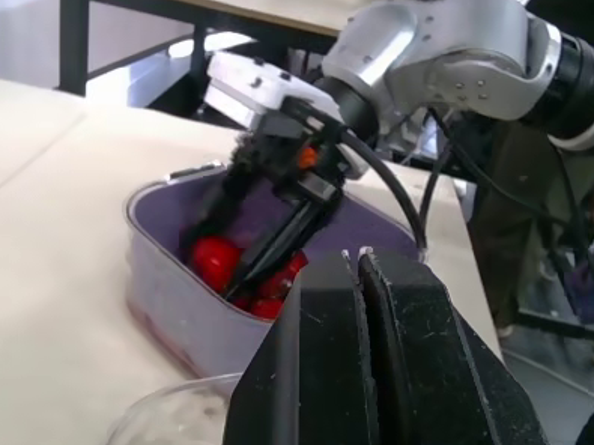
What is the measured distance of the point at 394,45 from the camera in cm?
32.9

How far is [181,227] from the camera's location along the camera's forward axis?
0.360 metres

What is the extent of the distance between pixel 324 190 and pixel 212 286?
0.089 meters

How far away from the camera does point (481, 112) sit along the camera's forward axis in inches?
12.84

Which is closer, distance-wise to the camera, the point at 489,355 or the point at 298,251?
the point at 489,355

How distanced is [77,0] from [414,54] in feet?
3.263

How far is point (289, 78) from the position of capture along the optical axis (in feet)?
1.007

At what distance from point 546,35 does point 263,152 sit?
160mm

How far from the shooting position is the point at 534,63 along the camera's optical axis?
12.12 inches

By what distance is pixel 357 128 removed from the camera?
0.327 m

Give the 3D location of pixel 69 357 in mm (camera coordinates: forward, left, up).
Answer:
(325, 125, -75)

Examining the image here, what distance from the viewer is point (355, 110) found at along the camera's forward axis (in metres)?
0.326

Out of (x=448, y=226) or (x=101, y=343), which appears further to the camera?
(x=448, y=226)

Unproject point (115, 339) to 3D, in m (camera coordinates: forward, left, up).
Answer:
(0.340, 0.105, -0.068)

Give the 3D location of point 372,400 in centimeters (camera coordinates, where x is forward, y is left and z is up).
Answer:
(6.0, -0.8, -1.8)

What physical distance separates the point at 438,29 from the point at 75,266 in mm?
269

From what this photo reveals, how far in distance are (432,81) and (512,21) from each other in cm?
5.1

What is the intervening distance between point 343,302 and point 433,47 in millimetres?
273

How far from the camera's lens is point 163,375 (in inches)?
12.66

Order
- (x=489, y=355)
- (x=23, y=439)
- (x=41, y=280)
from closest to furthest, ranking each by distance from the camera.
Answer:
(x=489, y=355) → (x=23, y=439) → (x=41, y=280)

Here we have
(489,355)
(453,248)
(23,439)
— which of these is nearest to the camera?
(489,355)

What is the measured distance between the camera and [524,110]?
31.8cm

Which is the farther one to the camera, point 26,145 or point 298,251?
point 26,145
